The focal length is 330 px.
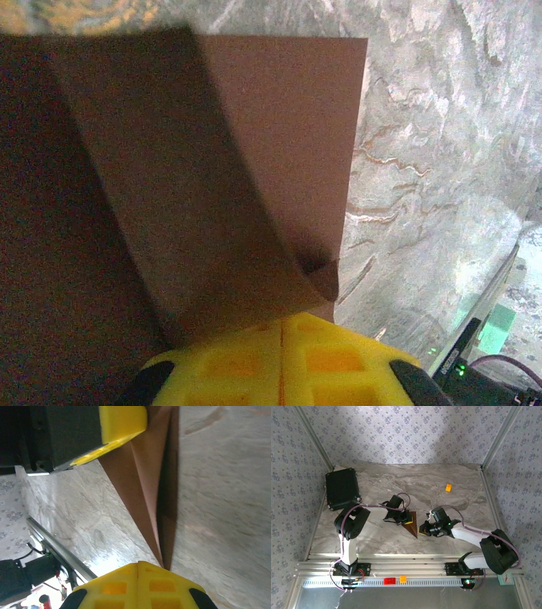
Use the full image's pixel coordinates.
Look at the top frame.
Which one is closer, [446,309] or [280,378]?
[280,378]

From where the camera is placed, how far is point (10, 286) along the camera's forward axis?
44mm

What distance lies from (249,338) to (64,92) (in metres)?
0.058

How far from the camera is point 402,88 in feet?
0.331

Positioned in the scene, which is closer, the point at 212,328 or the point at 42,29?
the point at 42,29

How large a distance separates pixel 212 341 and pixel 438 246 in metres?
0.161

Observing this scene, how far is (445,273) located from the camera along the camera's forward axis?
0.227 metres

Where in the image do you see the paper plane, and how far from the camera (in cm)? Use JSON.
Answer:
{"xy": [212, 169], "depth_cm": 6.1}

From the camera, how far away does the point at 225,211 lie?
2.63 inches

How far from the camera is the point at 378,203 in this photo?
116 millimetres

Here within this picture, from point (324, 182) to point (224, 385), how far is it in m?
0.052

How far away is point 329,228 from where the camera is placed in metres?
0.096

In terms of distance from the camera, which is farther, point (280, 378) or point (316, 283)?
point (316, 283)

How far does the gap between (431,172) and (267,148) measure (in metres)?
0.102

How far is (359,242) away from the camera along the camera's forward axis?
0.115m

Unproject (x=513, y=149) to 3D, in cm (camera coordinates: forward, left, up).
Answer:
(25.4, -18.4, 4.2)

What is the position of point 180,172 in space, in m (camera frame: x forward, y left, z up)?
(0.057, 0.016, 0.005)

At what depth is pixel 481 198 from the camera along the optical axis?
23.0cm
